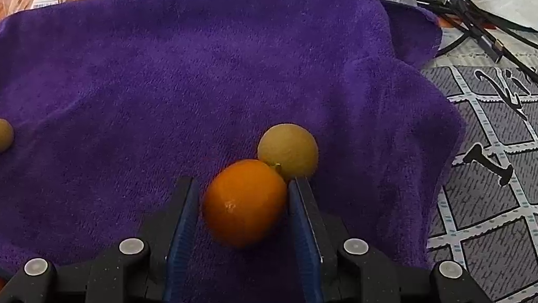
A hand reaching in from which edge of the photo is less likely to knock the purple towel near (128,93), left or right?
right

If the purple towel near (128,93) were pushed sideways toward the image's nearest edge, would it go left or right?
left

